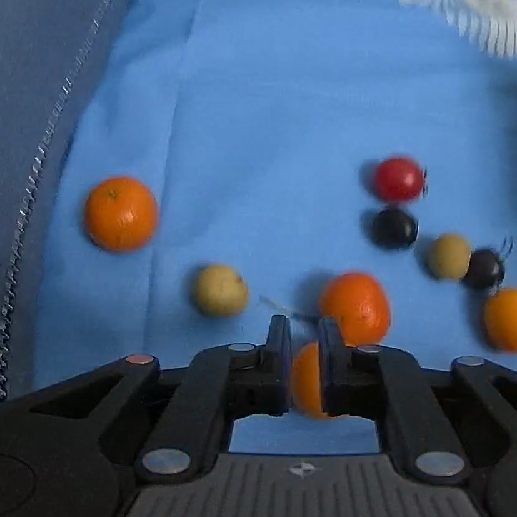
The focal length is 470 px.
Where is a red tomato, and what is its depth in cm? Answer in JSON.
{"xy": [400, 178], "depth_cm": 28.0}
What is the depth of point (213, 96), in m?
0.30
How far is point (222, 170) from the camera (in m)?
0.28
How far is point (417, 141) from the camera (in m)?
0.33
